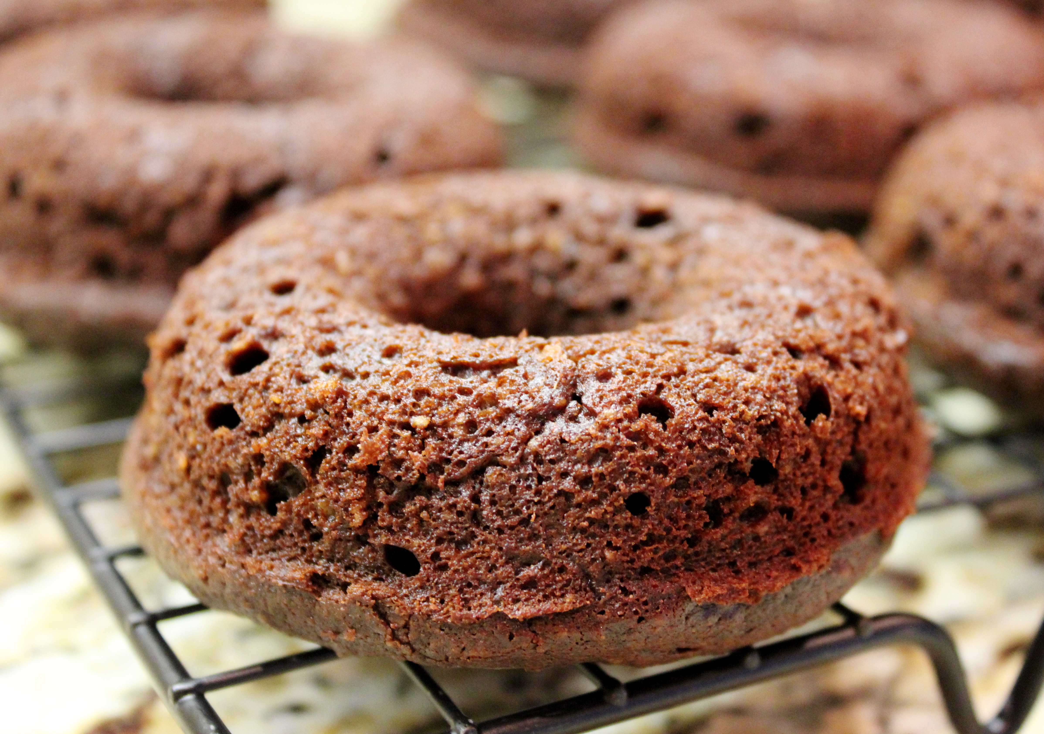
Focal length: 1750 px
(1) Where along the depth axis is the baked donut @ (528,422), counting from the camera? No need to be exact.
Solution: 0.17m.
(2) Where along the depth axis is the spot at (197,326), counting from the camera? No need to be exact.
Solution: 0.18m.
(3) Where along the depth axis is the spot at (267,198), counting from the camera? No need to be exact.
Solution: 0.23m.
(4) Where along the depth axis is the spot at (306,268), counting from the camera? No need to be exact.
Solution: 0.19m.
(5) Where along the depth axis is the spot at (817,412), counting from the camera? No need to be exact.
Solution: 0.18m.
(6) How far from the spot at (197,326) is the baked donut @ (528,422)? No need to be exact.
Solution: 0.04m.
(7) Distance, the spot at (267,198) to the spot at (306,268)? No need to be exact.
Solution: 0.04m.
